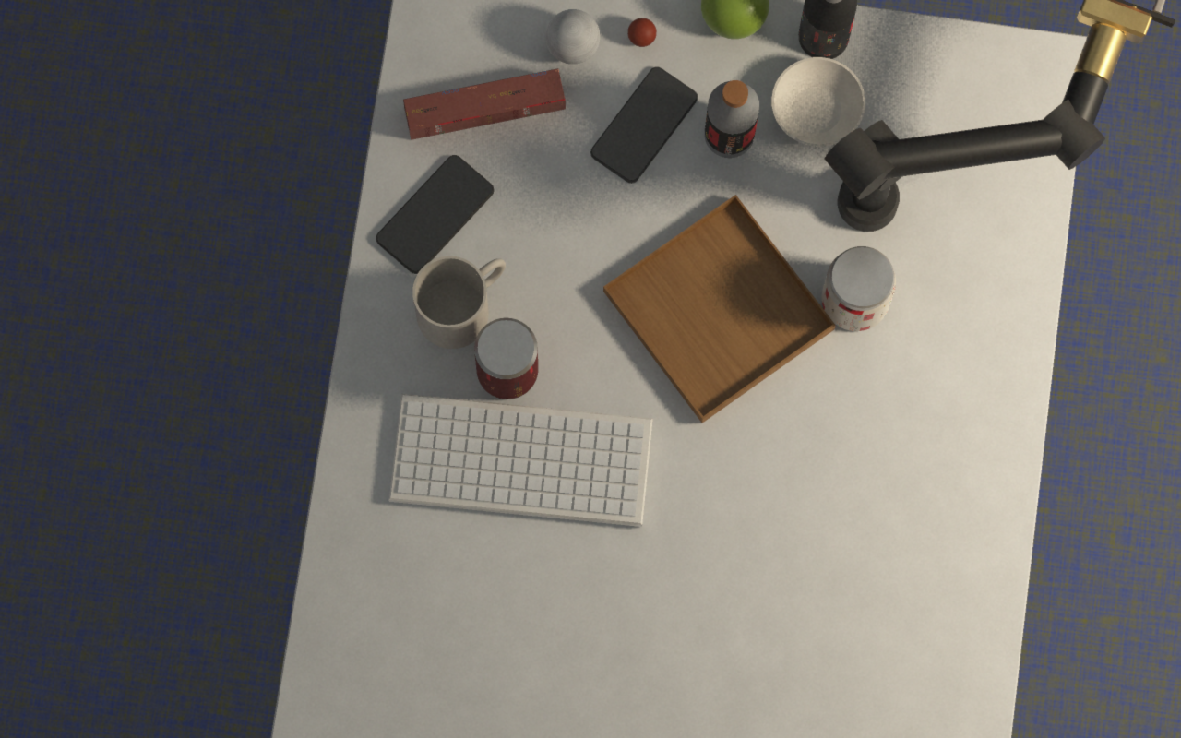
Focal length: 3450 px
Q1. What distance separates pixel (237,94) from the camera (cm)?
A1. That's 489 cm.

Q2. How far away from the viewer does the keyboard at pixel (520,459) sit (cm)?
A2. I'd say 409 cm.

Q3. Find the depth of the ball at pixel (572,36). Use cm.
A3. 416 cm from the camera.

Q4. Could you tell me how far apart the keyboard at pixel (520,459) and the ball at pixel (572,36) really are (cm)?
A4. Roughly 52 cm in a straight line.

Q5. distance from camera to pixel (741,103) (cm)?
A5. Around 405 cm.

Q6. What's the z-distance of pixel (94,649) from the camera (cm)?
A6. 470 cm.

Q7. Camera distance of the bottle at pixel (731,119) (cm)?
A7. That's 408 cm.

